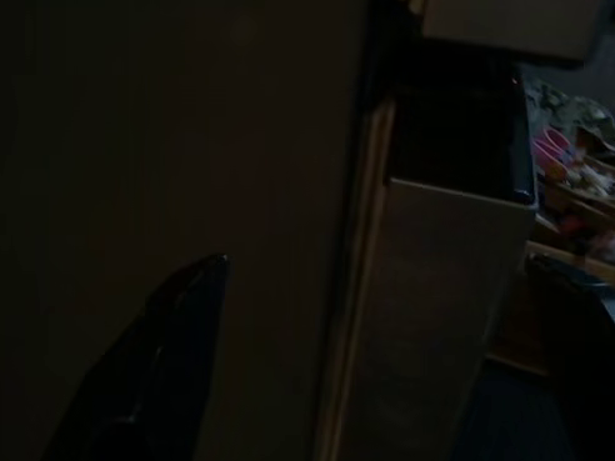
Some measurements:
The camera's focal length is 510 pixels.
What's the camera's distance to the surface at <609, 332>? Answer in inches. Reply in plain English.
The surface at <609, 332> has a depth from the camera of 2.9 inches.
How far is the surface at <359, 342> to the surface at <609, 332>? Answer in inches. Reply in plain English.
In the real scene, the surface at <359, 342> and the surface at <609, 332> are separated by 4.6 inches, point to point.
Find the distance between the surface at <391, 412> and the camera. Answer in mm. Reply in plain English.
The distance from the camera to the surface at <391, 412> is 199 millimeters.
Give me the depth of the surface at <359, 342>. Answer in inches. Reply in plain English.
Looking through the camera, the surface at <359, 342> is about 7.3 inches away.
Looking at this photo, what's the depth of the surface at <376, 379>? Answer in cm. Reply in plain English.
The distance from the camera to the surface at <376, 379> is 19.2 centimeters.
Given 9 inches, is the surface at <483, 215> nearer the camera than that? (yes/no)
yes
